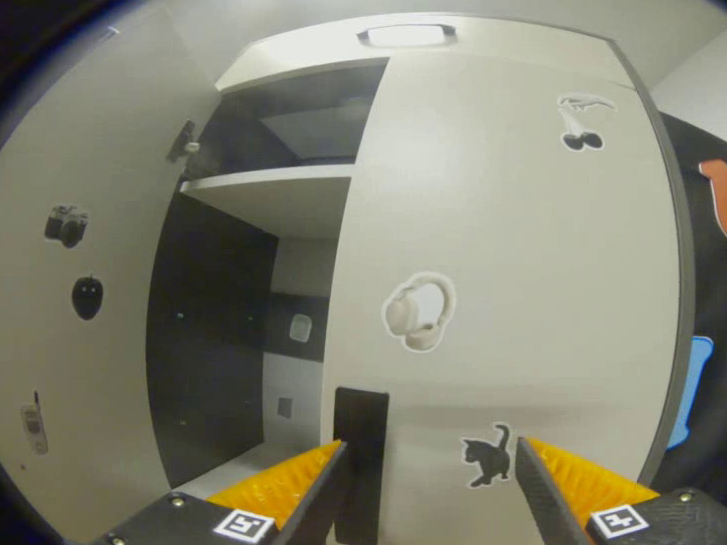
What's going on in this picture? A gripper with two orange-yellow fingertips is in front of a pale cabinet decorated with stickers, with its left door open and its right door closed.
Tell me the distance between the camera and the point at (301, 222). approx. 47.1 centimeters
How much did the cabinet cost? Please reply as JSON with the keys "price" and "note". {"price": null, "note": "The photo doesn't show what the cabinet cost."}
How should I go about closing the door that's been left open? Swing it gently towards the cabinet on its hinges, keeping fingers and the gripper clear of the gap.
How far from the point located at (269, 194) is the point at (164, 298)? approx. 18.0 centimeters
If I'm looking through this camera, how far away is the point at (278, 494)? approx. 8.7 centimeters
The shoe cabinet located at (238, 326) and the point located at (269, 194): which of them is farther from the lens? the shoe cabinet
